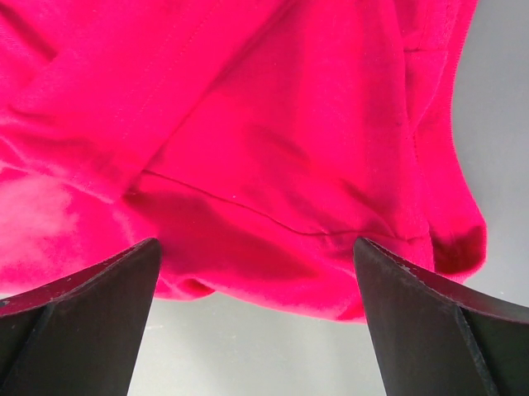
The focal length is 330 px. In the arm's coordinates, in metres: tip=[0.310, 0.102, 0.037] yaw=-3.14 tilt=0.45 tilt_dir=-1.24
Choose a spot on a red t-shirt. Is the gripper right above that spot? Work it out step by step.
Red t-shirt: pixel (273, 124)
Spot straight below the gripper: (259, 235)
Offset right in the image ~ 0.005 m
Offset up in the image ~ 0.053 m
Image right, in the arm's axes = (cos(yaw), sin(yaw)) = (cos(-3.14), sin(-3.14)) = (-1.000, -0.002)
Image up, in the arm's axes = (-sin(yaw), cos(yaw)) = (0.002, -1.000)
Move = offset right * image right + offset up * image up = 0.005 * (-1.000, -0.002) + 0.053 * (0.002, -1.000) = (-0.005, -0.053) m
Target = tip + move = (0.310, 0.102) + (-0.005, -0.053) = (0.305, 0.049) m
Distance to move = sqrt((-0.005)**2 + (-0.053)**2) = 0.053 m
Lined up (within 0.02 m)? 0.053 >= 0.02, so no
